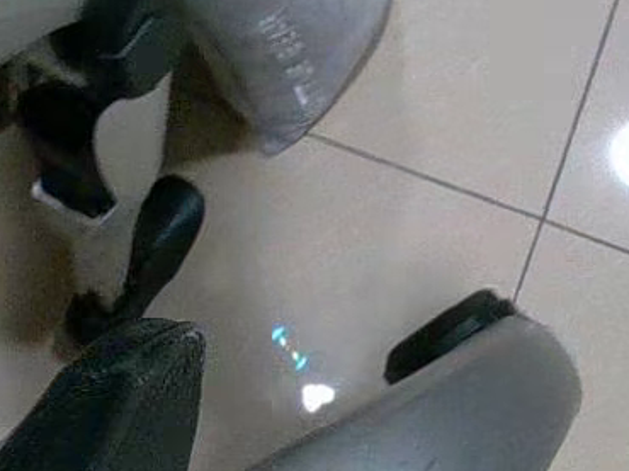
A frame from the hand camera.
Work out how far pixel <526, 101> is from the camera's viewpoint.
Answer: 677 millimetres
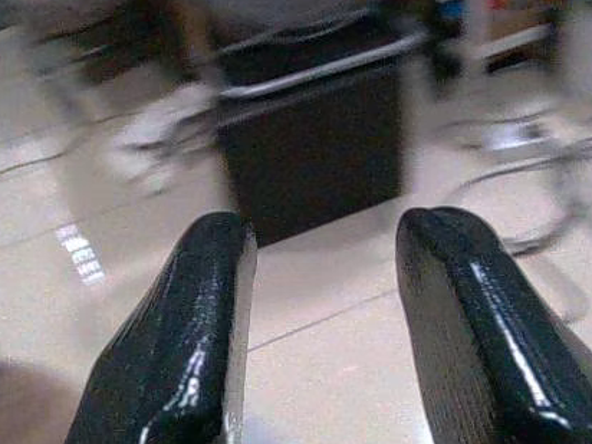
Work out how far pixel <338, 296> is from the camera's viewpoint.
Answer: 1036 millimetres
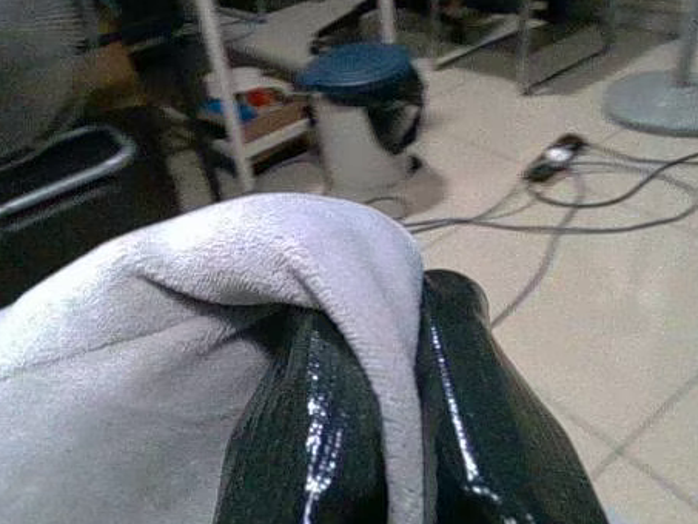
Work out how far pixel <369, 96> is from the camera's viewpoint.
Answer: 1262 millimetres
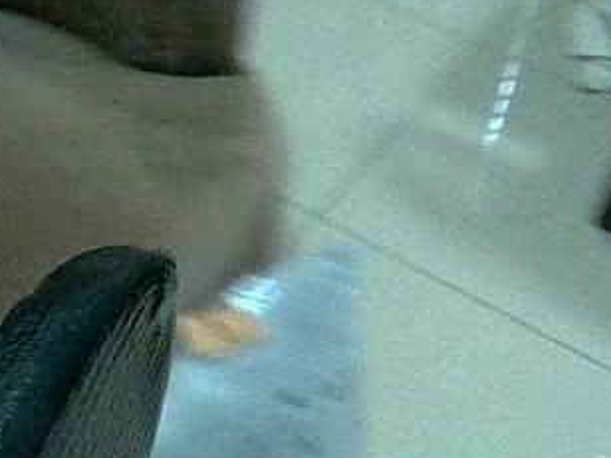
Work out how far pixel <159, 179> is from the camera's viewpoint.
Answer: 650 millimetres
